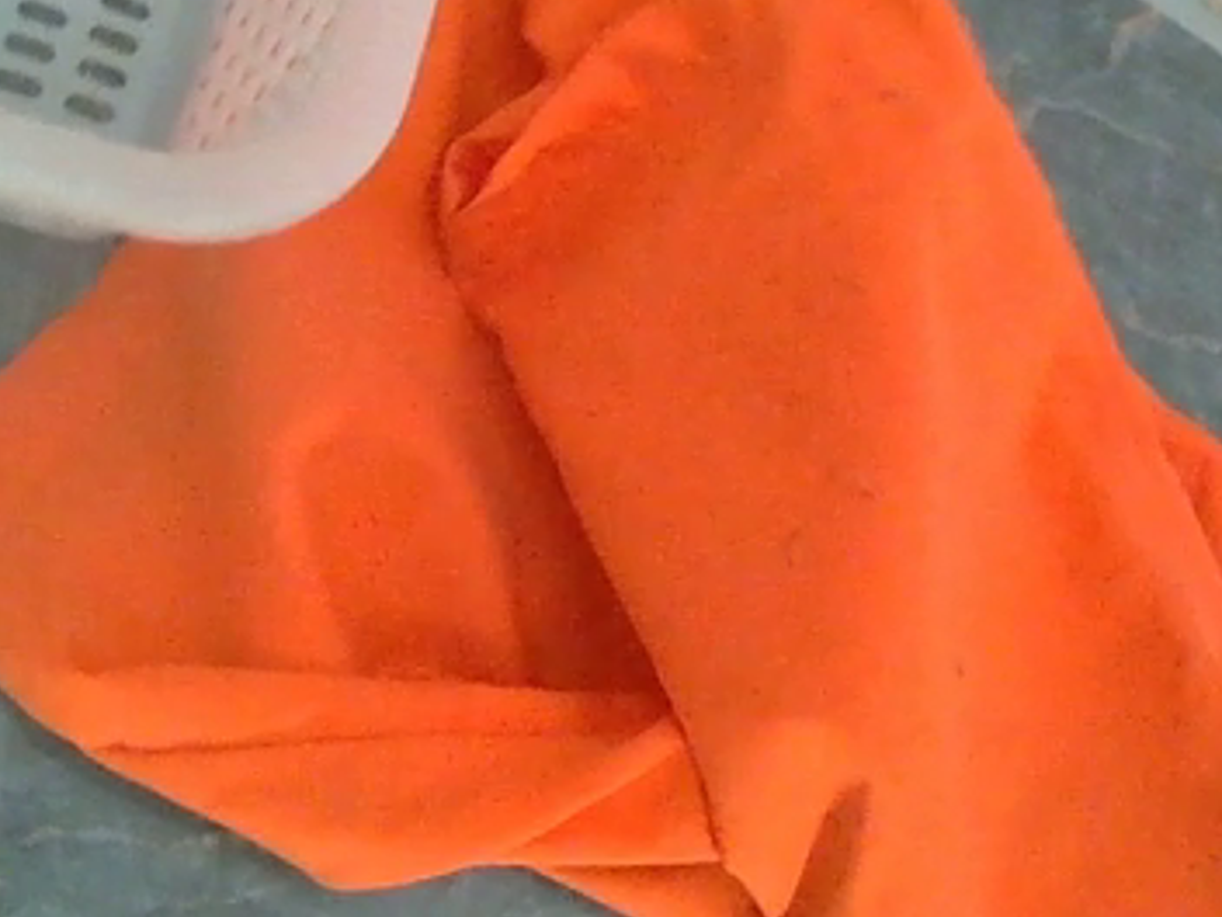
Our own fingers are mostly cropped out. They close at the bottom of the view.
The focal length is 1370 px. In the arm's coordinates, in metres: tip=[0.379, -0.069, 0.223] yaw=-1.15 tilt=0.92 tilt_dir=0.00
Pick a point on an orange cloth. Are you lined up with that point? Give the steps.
Orange cloth: at (671, 512)
Spot straight below the gripper: (170, 894)
Gap right in the image ~ 0.087 m
Gap up in the image ~ 0.075 m
Image right, in the arm's axes = (cos(yaw), sin(yaw)) = (cos(-1.15), sin(-1.15)) = (0.408, -0.913)
Image up, in the arm's axes = (-sin(yaw), cos(yaw)) = (0.913, 0.408)
Move = gap right * image right + gap up * image up = 0.087 * (0.408, -0.913) + 0.075 * (0.913, 0.408) = (0.104, -0.049) m
Goal = tip + move = (0.379, -0.069) + (0.104, -0.049) = (0.483, -0.118) m
Length of the move = sqrt(0.104**2 + (-0.049)**2) = 0.115 m
Lined up (within 0.02 m)? 0.115 >= 0.02, so no
